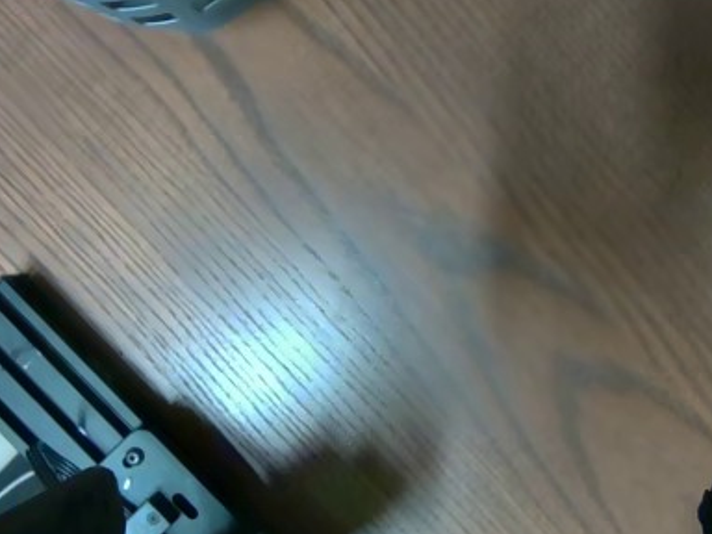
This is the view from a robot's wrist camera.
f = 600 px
If you measured straight from the black rail at (52,394) to pixel (484,434) with a ruler, what would you get, in mm? Use a full sentence.
In the real scene, the black rail at (52,394) and pixel (484,434) are separated by 225 mm, point to point.

the black rail at (52,394) further than 200 mm from cam
Yes.

What distance separates pixel (406,507) from the camera, in mm? Use a full sentence.
Pixel (406,507) lies at roughly 316 mm from the camera.

Less than 410 mm between the lens and pixel (382,43)?
Yes.

Checking: how far is pixel (234,62) from my camera right now, in mm? Use a full sentence.
As far as I can tell, pixel (234,62) is 321 mm from the camera.

